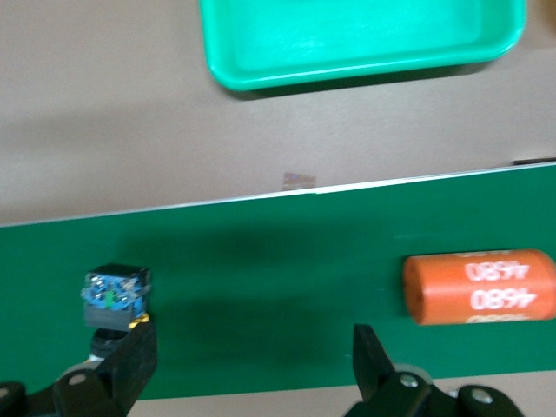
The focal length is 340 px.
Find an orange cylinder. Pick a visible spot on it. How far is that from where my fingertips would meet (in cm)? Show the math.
Where the fingertips would meet: at (258, 332), depth ≈ 16.4 cm
Orange cylinder: at (479, 287), depth ≈ 21.0 cm
Forward = object depth − fingertip depth = 21.0 − 16.4 = 4.6 cm
Right of the fingertips ≈ 13.6 cm
Down from the fingertips ≈ -1.1 cm
Total distance = √(forward² + right² + down²) = √(4.6² + 13.6² + (-1.1)²) = 14.4 cm
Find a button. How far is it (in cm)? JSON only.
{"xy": [115, 301], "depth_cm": 22.9}
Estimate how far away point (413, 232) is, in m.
0.238
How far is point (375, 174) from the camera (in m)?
0.302
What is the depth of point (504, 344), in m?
0.242
